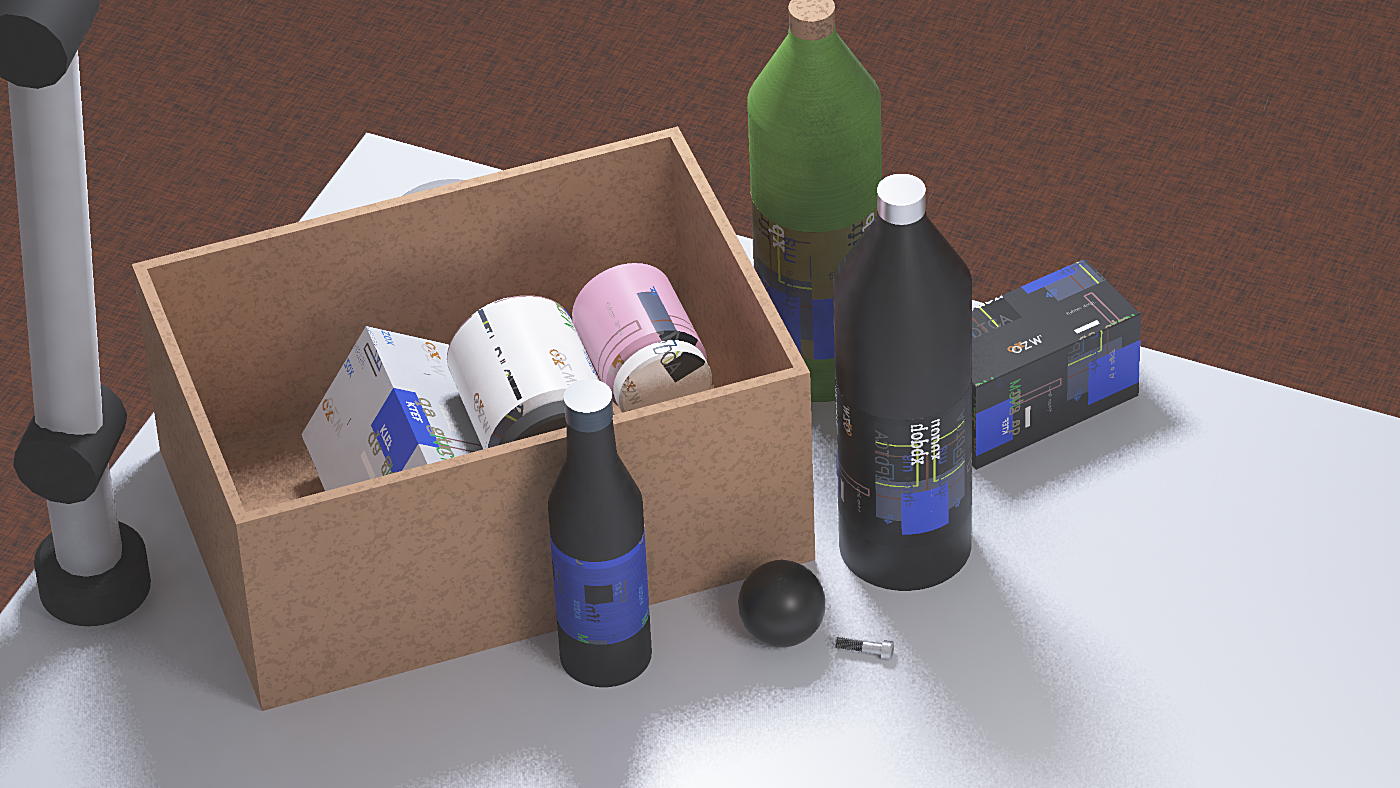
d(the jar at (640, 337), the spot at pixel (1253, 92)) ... 1.6 m
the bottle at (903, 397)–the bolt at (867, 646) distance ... 0.2 m
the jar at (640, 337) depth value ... 3.3 m
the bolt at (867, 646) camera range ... 3.3 m
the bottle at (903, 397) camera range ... 3.2 m
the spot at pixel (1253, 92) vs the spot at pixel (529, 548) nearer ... the spot at pixel (529, 548)
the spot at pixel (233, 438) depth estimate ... 3.5 m
